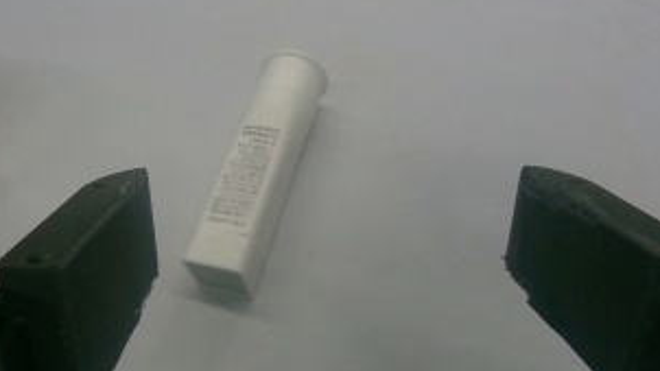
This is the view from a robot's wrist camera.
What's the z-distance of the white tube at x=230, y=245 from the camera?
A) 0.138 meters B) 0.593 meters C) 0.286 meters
A
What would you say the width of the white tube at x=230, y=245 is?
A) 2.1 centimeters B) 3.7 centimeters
A
